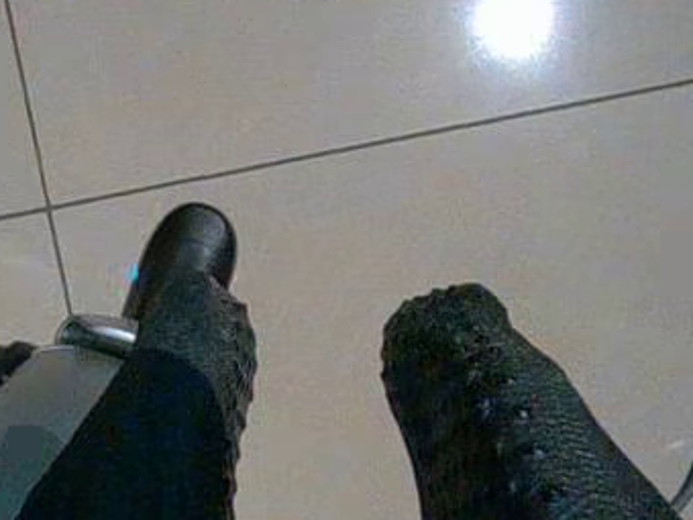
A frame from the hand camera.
1. What's the z-distance of the surface at (335, 123) from the camera?
63.4cm
2. What margin of depth does the surface at (453, 72) have over the surface at (537, 453)?
57.9cm
3. If you measured straight from the surface at (49, 496) to the surface at (683, 268) with a ruler, what would you get?
67.8cm
4. Find how much deeper the surface at (683, 268) is than the surface at (49, 496) in this image.
61.4cm
5. In three-dimensional space, how far apart are the surface at (453, 72) and the surface at (335, 123)?
10.1cm
6. depth of the surface at (98, 94)
61.0cm
7. Please compute the straight-line distance between the surface at (537, 453) and the surface at (98, 94).
59.8cm
